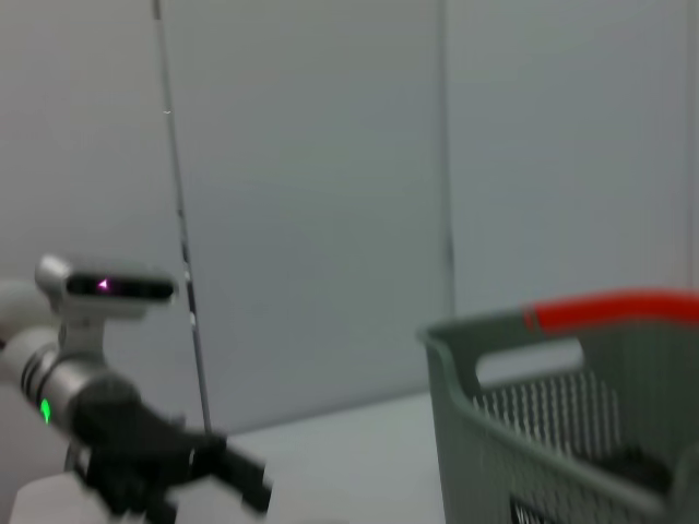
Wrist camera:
1. What is the depth value of the surface at (111, 165), in cm?
80.4 cm
2. Tell me how far into the scene the surface at (484, 195) sits, measured from the camera. (in cm)
87.2 cm
3. How far is the surface at (272, 194) from where the picture was taken, in cm?
86.9 cm
4. What's the distance to the surface at (399, 457) from the camera position, in cm?
75.3 cm
5. what depth is the surface at (226, 415) at
(in cm)
89.0 cm
6. Distance, the surface at (226, 415) to the surface at (272, 194), in cm?
30.2 cm
